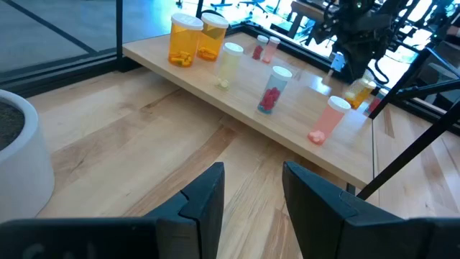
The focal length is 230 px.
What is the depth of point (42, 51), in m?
1.801
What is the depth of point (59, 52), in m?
1.859
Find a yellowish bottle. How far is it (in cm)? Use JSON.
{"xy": [232, 53], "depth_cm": 30.1}
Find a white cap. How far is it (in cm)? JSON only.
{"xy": [184, 20], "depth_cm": 31.7}
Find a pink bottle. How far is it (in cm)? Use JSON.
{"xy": [338, 107], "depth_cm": 26.9}
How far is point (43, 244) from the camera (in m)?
0.036
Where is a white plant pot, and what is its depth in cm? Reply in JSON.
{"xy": [26, 169], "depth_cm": 15.7}
